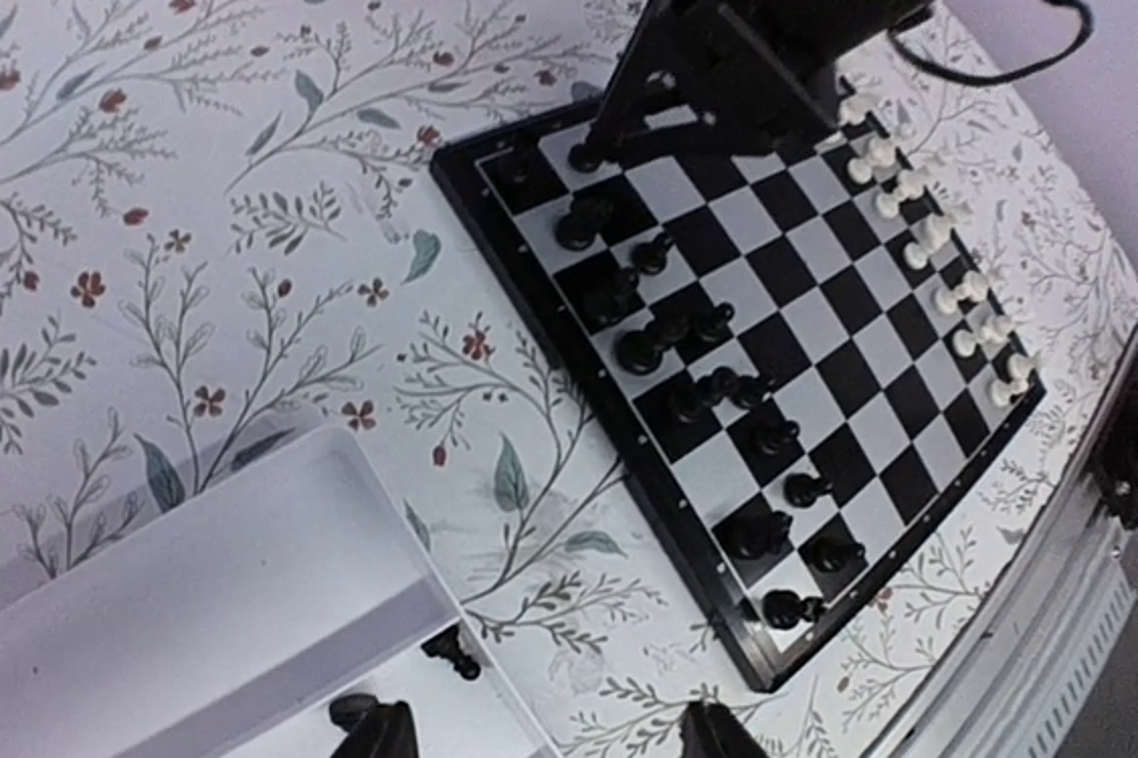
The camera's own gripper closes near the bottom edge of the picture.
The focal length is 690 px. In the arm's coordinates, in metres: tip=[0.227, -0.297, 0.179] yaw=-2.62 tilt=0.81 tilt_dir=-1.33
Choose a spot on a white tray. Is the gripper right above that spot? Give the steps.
White tray: at (120, 730)
Where the gripper would land: (431, 659)
Offset right in the image ≈ -0.121 m
Offset up in the image ≈ -0.040 m
Image right, in the arm's axes = (cos(yaw), sin(yaw)) = (cos(-2.62), sin(-2.62)) = (-0.867, -0.498)
Image up, in the arm's axes = (-sin(yaw), cos(yaw)) = (0.498, -0.867)
Move = offset right × image right + offset up × image up = -0.121 × (-0.867, -0.498) + (-0.040) × (0.498, -0.867) = (0.085, 0.095) m
Target = tip + move = (0.227, -0.297) + (0.085, 0.095) = (0.312, -0.202) m
Distance to move = √(0.085² + 0.095²) = 0.127 m
Lined up (within 0.02 m)? 0.127 ≥ 0.02, so no
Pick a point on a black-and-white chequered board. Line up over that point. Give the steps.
Black-and-white chequered board: at (781, 235)
Where the gripper would land: (431, 659)
Offset right in the image ≈ 0.164 m
Offset up in the image ≈ 0.199 m
Image right, in the arm's axes = (cos(yaw), sin(yaw)) = (cos(-2.62), sin(-2.62)) = (-0.867, -0.498)
Image up, in the arm's axes = (-sin(yaw), cos(yaw)) = (0.498, -0.867)
Move = offset right × image right + offset up × image up = 0.164 × (-0.867, -0.498) + 0.199 × (0.498, -0.867) = (-0.043, -0.254) m
Target = tip + move = (0.227, -0.297) + (-0.043, -0.254) = (0.184, -0.551) m
Distance to move = √((-0.043)² + (-0.254)²) = 0.258 m
Lined up before moving (within 0.02 m)? 0.258 ≥ 0.02, so no
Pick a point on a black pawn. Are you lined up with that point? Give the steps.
Black pawn: at (803, 488)
Where the gripper would land: (431, 659)
Offset right in the image ≈ 0.156 m
Offset up in the image ≈ 0.068 m
Image right, in the arm's axes = (cos(yaw), sin(yaw)) = (cos(-2.62), sin(-2.62)) = (-0.867, -0.498)
Image up, in the arm's axes = (-sin(yaw), cos(yaw)) = (0.498, -0.867)
Move = offset right × image right + offset up × image up = 0.156 × (-0.867, -0.498) + 0.068 × (0.498, -0.867) = (-0.101, -0.137) m
Target = tip + move = (0.227, -0.297) + (-0.101, -0.137) = (0.126, -0.434) m
Distance to move = √((-0.101)² + (-0.137)²) = 0.170 m
Lined up (within 0.02 m)? 0.170 ≥ 0.02, so no
